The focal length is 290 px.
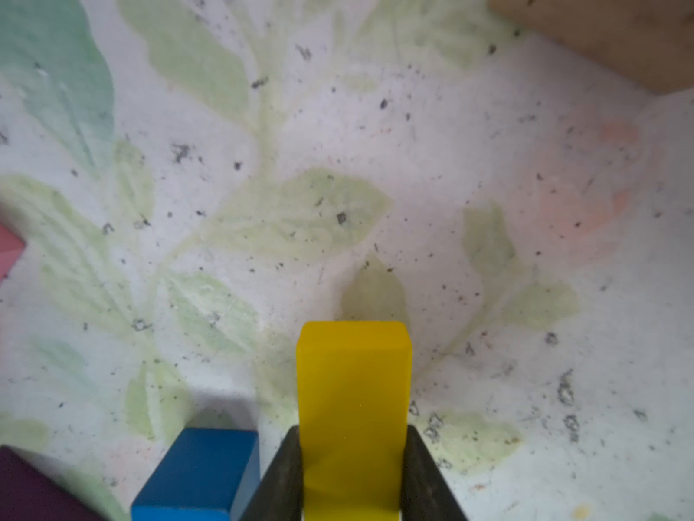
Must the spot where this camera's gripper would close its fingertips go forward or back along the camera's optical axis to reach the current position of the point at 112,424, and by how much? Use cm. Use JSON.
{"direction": "forward", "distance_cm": 2.1}

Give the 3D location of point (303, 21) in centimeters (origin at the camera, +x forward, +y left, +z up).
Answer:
(8.4, 1.2, 6.2)

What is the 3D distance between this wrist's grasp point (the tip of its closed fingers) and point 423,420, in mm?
35

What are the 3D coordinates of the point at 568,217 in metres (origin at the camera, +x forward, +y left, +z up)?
(0.094, -0.072, 0.013)

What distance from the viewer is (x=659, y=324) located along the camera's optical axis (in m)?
0.101

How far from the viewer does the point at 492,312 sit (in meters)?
0.101

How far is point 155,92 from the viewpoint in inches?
3.49

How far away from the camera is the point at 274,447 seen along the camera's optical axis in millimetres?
114

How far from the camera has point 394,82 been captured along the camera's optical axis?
0.087 m

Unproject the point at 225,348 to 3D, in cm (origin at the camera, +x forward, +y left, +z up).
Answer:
(10.5, 4.4, -3.0)

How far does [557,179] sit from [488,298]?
1.61 inches

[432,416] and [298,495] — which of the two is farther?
[432,416]

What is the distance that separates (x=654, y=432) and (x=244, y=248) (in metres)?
0.172

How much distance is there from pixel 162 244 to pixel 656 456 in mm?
204

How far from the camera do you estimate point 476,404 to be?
0.357 ft

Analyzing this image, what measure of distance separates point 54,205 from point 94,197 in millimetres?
13

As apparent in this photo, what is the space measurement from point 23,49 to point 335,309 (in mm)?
114

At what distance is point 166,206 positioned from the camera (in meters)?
0.095

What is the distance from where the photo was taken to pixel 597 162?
0.297 ft

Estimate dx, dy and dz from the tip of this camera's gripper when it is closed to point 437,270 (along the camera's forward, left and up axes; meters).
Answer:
(0.007, -0.030, 0.051)

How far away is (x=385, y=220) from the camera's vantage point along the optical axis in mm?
95

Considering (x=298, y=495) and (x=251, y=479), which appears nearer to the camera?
(x=298, y=495)

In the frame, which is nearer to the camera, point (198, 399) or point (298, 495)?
point (298, 495)

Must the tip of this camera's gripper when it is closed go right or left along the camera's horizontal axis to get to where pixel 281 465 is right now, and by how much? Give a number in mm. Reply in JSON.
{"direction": "left", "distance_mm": 18}

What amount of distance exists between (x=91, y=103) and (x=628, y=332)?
7.46 inches
